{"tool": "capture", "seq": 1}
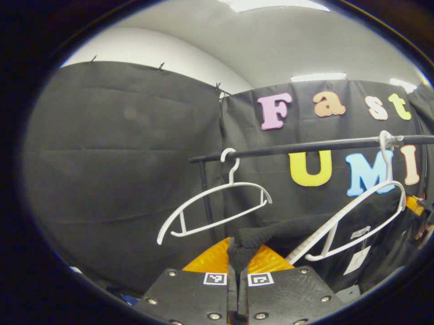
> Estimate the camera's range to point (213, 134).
124.2 centimeters.
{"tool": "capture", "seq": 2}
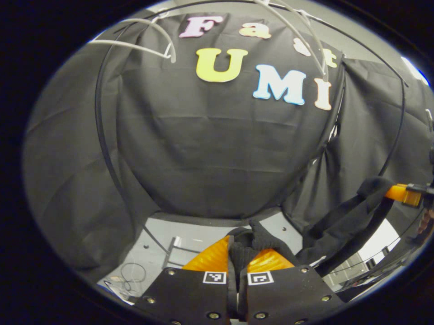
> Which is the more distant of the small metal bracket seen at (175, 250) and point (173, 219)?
Point (173, 219).
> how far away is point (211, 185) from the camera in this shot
108.1 centimeters.
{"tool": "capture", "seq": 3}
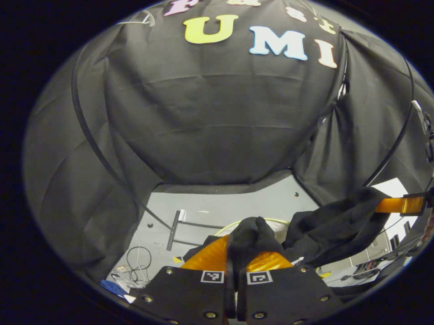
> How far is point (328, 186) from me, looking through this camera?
90.2 centimeters.
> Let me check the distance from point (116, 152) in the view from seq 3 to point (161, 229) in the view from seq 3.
63.9 centimeters.
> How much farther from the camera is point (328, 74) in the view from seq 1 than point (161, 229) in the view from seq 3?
100.0 centimeters.
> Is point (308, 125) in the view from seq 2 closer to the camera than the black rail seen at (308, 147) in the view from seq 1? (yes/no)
No.
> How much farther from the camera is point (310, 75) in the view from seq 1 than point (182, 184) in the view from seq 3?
97.5 centimeters.
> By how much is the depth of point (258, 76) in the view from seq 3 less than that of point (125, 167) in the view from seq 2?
22.6 centimeters.
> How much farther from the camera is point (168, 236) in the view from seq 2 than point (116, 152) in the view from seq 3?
16.3 centimeters.
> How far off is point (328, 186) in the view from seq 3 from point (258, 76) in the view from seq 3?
107.5 centimeters.
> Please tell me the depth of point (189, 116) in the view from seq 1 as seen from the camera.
104.1 centimeters.
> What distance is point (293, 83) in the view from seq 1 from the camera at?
91.1 centimeters.
